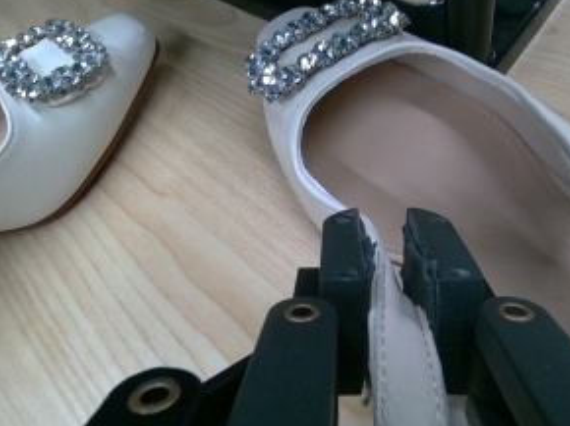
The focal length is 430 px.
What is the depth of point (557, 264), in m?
0.13
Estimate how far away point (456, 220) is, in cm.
14.9
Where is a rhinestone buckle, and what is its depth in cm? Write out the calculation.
Location: (54, 89)
Opposite edges: (7, 83), (96, 43)
Span in the image = √((96 − 7)² + (83 − 43)²) = 98 px
Actual span ≈ 3.9 cm
Depth = focal length × actual span / span in the image = 430 × 3.9 / 98 = 17.1 cm
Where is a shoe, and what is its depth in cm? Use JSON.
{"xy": [30, 122], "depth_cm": 17.2}
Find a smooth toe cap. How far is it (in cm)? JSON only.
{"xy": [32, 173], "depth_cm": 17.7}
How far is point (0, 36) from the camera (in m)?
0.28
